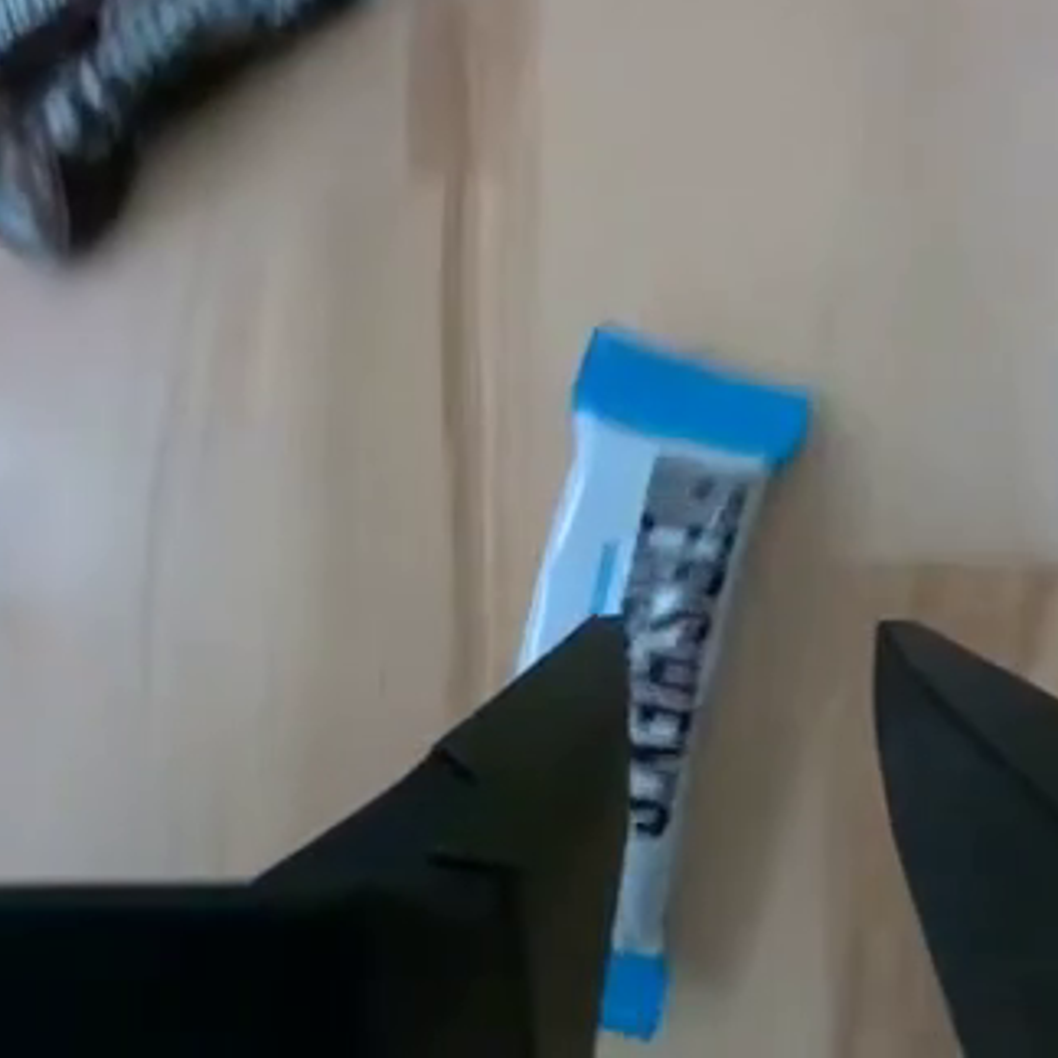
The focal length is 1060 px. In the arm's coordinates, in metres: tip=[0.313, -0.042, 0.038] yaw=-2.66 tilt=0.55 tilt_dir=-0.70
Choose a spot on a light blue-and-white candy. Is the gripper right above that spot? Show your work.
Light blue-and-white candy: at (677, 550)
Spot straight below the gripper: (801, 659)
Error right in the picture ≈ -0.016 m
Error up in the picture ≈ 0.015 m
Picture right, in the arm's axes = (cos(yaw), sin(yaw)) = (cos(-2.66), sin(-2.66)) = (-0.886, -0.463)
Picture up, in the arm's axes = (-sin(yaw), cos(yaw)) = (0.463, -0.886)
Move = error right × picture right + error up × picture up = -0.016 × (-0.886, -0.463) + 0.015 × (0.463, -0.886) = (0.021, -0.006) m
New position = tip + move = (0.313, -0.042) + (0.021, -0.006) = (0.334, -0.048) m
Distance to move = √(0.021² + (-0.006)²) = 0.022 m
Lined up (within 0.02 m)? 0.022 ≥ 0.02, so no
